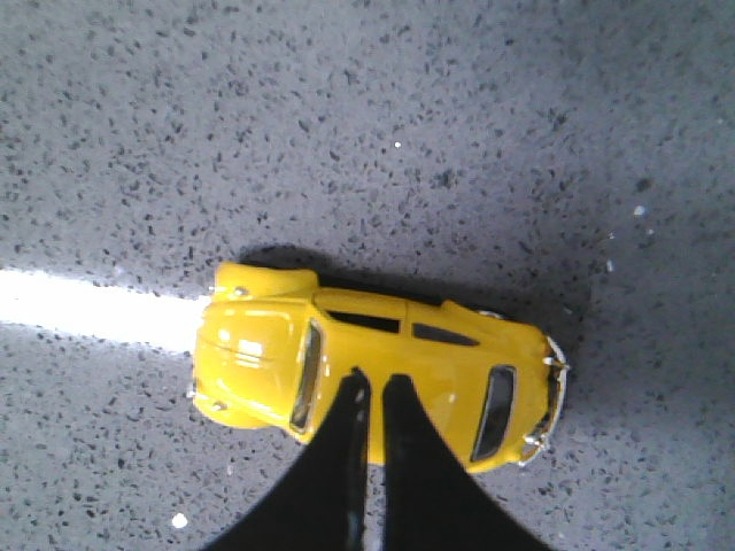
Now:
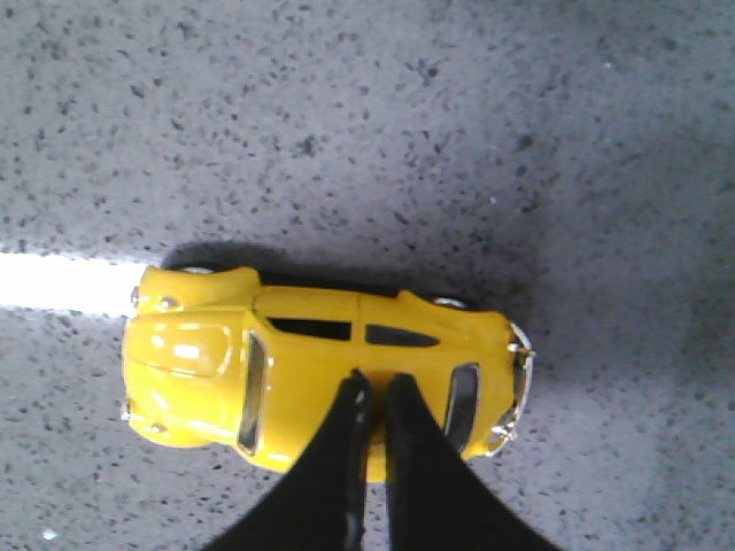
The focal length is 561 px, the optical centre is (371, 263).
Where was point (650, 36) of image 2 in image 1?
out of view
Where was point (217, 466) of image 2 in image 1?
hidden
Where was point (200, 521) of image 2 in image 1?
hidden
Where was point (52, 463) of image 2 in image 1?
[190, 450]
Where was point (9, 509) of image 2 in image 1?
[145, 492]
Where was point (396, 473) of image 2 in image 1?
on the gripper
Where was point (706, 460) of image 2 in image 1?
out of view
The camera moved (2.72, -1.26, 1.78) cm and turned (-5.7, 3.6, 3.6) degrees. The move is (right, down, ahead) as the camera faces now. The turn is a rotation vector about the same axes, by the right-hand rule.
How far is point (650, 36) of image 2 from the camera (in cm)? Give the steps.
Same point in image 1: out of view, so can't triangulate
Estimated depth ~ 15.1 cm
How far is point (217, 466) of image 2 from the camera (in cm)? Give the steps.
Same point in image 1: hidden, so can't triangulate
Estimated depth ~ 17.0 cm
